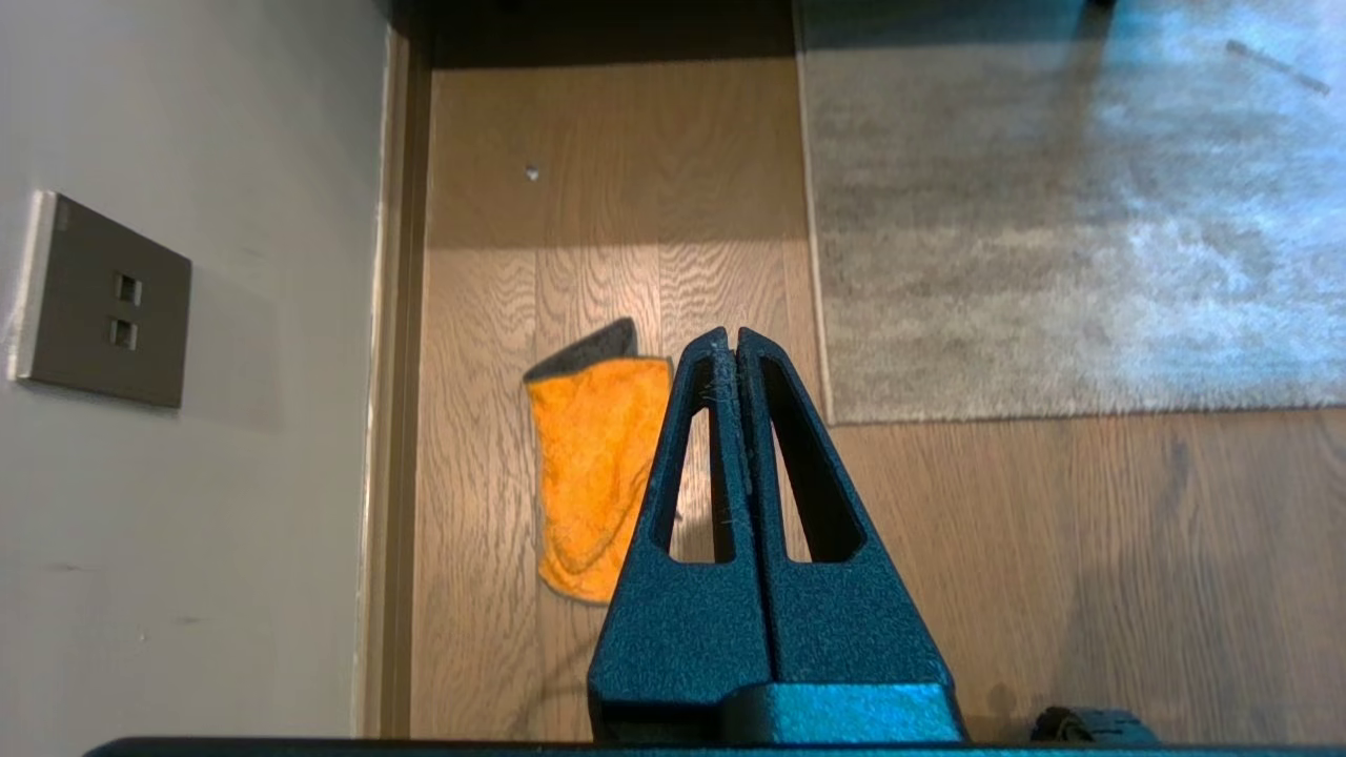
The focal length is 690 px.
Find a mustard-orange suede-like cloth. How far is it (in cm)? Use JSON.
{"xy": [600, 406], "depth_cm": 66.9}
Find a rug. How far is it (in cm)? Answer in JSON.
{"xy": [1077, 156], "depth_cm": 70.8}
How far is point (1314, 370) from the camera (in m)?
0.667
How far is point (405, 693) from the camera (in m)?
0.615
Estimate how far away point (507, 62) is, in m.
0.742
